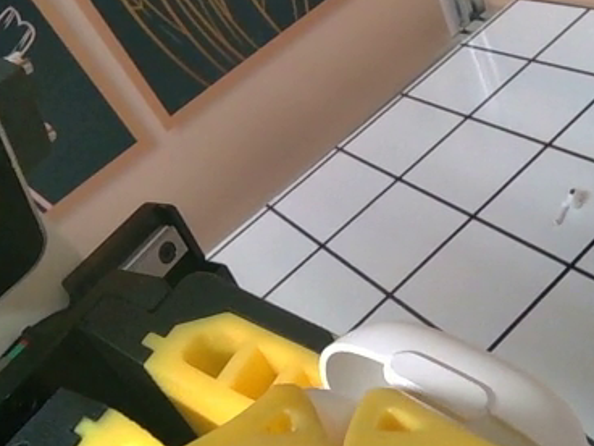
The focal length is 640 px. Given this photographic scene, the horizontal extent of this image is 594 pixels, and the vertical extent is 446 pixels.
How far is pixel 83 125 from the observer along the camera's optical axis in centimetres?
62.7

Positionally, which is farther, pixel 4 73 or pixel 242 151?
pixel 242 151

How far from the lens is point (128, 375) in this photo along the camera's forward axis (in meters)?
0.139

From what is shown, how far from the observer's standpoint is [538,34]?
2.234 ft

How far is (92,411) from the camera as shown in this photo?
0.406ft

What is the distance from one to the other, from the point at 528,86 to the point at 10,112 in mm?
593

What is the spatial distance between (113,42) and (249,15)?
14.9 centimetres

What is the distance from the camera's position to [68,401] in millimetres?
127

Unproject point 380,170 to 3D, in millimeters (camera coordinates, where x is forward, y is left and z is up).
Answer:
(638, -84, 53)

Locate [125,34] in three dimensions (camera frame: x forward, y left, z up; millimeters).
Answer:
(616, 166, 182)

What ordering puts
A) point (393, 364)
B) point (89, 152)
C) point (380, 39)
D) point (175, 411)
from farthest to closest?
point (380, 39), point (89, 152), point (175, 411), point (393, 364)

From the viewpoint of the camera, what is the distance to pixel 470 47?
72.2cm

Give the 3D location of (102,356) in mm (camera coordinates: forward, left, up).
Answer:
(143, 43, -29)

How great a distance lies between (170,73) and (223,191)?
0.147 meters

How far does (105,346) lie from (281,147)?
624 mm

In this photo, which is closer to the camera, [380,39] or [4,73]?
[4,73]

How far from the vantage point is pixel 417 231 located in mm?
556

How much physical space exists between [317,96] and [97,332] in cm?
64.4

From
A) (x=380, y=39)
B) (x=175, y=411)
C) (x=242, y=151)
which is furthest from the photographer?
(x=380, y=39)

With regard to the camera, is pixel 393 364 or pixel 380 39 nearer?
pixel 393 364

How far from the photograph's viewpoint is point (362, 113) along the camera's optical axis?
730mm

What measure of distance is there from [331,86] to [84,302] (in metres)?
0.647

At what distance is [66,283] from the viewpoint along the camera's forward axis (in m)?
0.153
